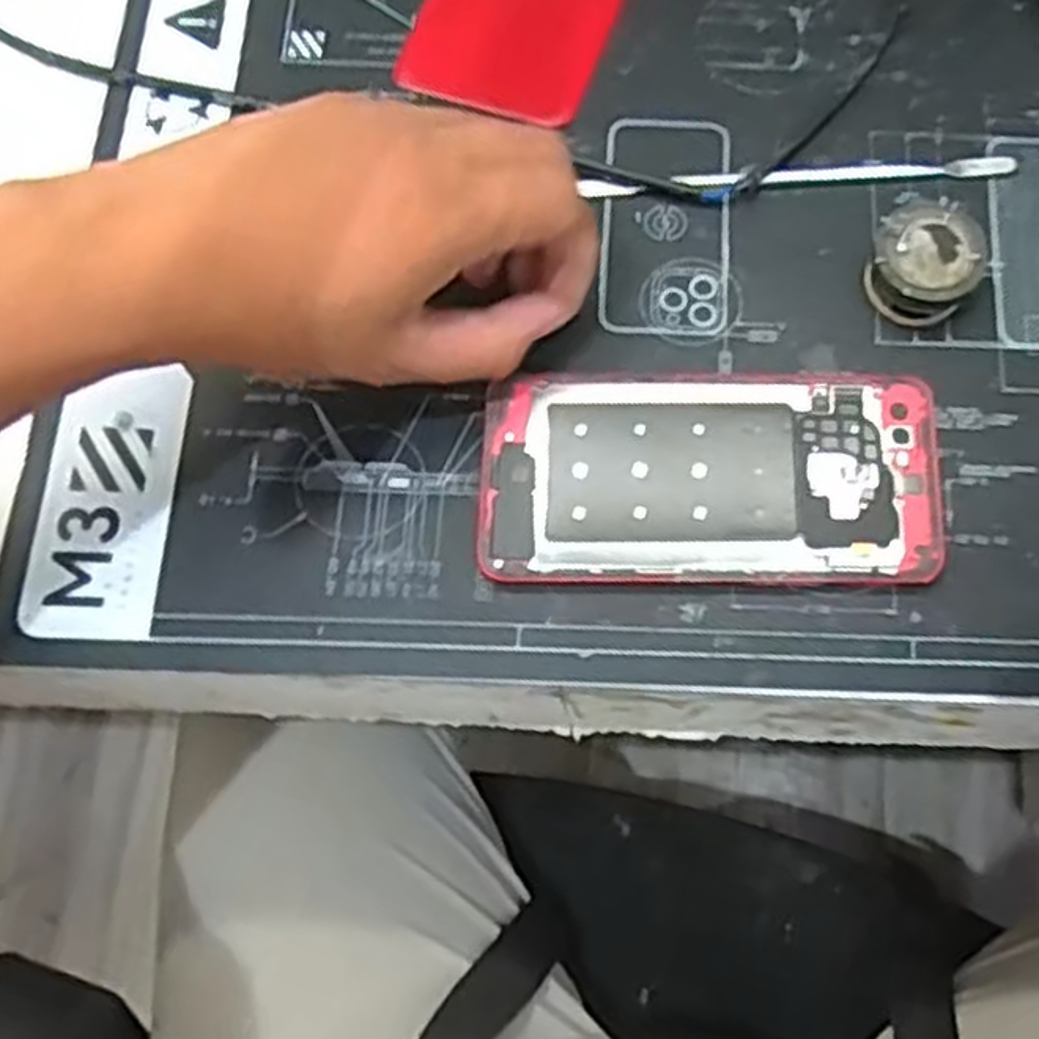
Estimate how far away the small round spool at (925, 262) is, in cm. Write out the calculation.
Edge pixels: (923, 197), (923, 328)
True span across the line of sight ≈ 4.7 cm
Span in pixels = 328 − 197 = 131 px
Focal length ≈ 1060 px
Depth = focal length × true span / span in pixels = 1060 × 4.7 / 131 = 38.0 cm
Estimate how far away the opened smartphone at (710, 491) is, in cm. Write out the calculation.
Edge pixels: (480, 479), (942, 479)
True span across the line of sight ≈ 15.7 cm
Span in pixels = 942 − 480 = 462 px
Depth = focal length × true span / span in pixels = 1060 × 15.7 / 462 = 36.0 cm
